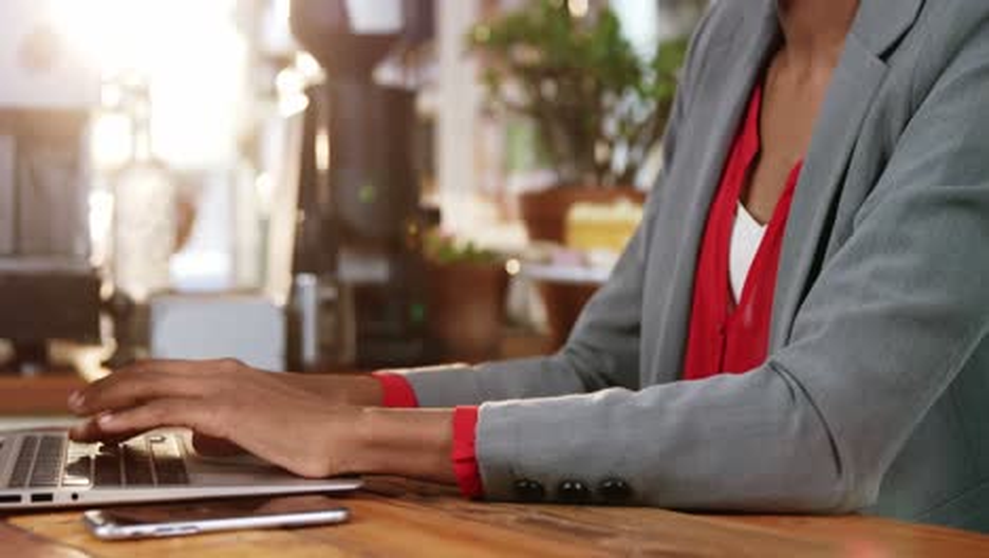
range the smartphone at (212, 516) to the laptop keyboard at (100, 463) = 0.17 m
the smartphone at (212, 516) longest visible dimension = 0.17 m
